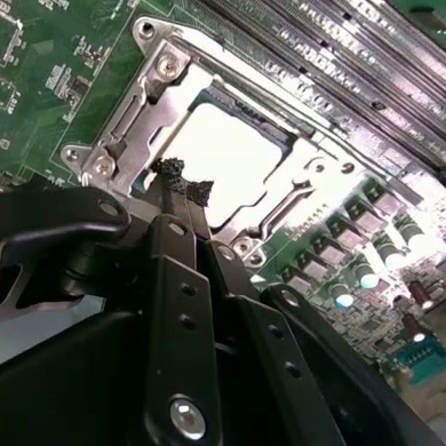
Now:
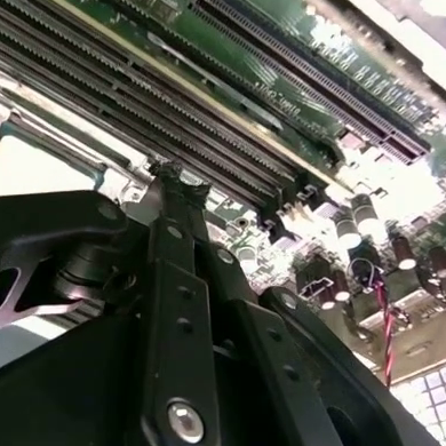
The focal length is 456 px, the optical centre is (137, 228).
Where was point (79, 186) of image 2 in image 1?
[265, 159]
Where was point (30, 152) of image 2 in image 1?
[223, 122]
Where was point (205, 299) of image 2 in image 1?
on the gripper
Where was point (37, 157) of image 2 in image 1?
[229, 126]
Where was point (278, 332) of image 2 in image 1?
on the gripper
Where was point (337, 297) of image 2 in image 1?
out of view
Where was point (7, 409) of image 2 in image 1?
on the gripper
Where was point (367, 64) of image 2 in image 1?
out of view
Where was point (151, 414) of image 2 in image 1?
on the gripper
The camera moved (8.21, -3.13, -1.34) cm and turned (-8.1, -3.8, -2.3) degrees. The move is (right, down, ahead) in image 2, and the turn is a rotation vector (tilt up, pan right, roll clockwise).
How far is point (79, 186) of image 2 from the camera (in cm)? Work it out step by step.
Match in image 1: (265, 159)
Lens distortion: small
Corrected for the turn = (265, 159) rotated by (8.1, 3.8, 2.3) degrees = (307, 95)
Parallax in x = 307 - 79 = 228 px
Pixels from centre = 307 - 137 = 170 px
Depth = (focal length · move right - pixels from centre · move ahead) / parallax = (456 · 8.21 - 170 · (-1.34)) / 228 = (3743.76 - (-227.8)) / 228 = 3971.56 / 228 = 17.4 cm
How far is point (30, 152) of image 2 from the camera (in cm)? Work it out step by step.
Match in image 1: (223, 122)
Lens distortion: small
Corrected for the turn = (223, 122) rotated by (8.1, 3.8, 2.3) degrees = (265, 53)
Parallax in x = 265 - 30 = 235 px
Pixels from centre = 265 - 137 = 128 px
Depth = (focal length · move right - pixels from centre · move ahead) / parallax = (456 · 8.21 - 128 · (-1.34)) / 235 = (3743.76 - (-171.52)) / 235 = 3915.28 / 235 = 16.7 cm
